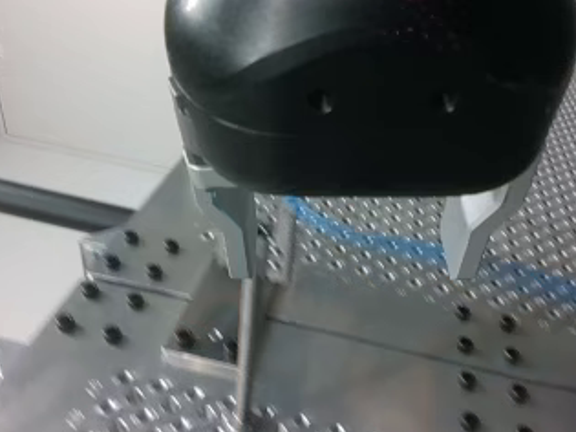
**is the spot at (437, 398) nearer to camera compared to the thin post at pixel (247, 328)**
no

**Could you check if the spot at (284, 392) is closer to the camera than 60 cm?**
yes

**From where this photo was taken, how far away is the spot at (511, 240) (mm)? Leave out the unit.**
467

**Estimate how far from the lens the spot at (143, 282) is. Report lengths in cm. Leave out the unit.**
37.8

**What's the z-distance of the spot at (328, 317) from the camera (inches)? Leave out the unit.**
14.5

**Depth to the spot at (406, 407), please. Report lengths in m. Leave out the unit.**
0.314

